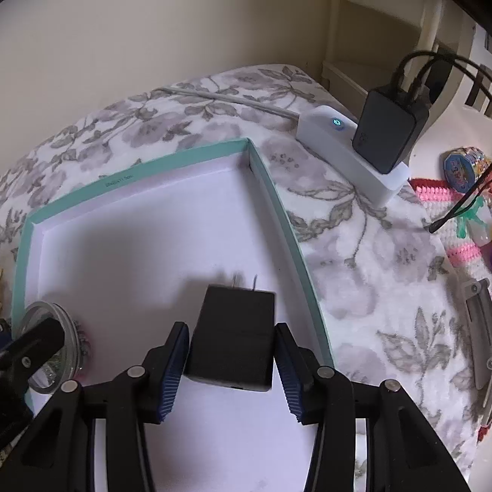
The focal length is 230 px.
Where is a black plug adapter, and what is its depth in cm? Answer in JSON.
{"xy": [232, 339], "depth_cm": 10.4}
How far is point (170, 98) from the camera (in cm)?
25.5
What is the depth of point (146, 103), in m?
0.256
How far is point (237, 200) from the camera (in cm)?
18.0
